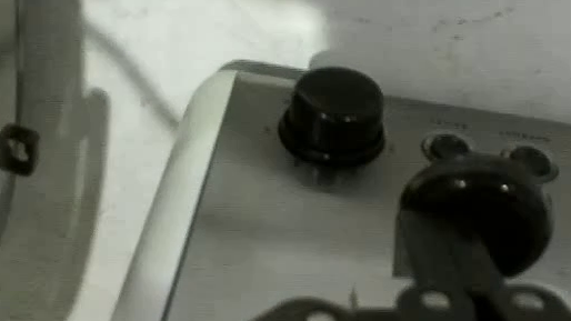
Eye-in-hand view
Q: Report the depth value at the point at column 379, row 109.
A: about 21.8 cm
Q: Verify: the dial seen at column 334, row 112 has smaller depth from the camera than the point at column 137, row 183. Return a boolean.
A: true
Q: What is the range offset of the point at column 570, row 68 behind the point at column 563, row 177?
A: about 3.9 cm
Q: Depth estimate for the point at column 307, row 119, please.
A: about 21.7 cm
